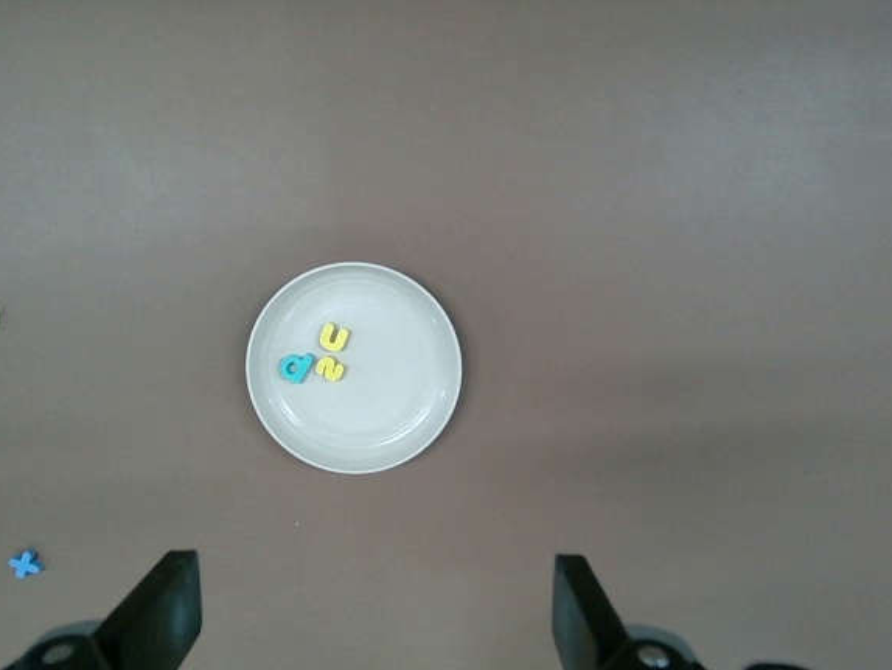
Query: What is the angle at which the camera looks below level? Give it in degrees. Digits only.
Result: 82
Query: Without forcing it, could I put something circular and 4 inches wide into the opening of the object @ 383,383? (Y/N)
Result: Y.
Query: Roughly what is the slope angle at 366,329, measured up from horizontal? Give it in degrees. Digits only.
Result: 2
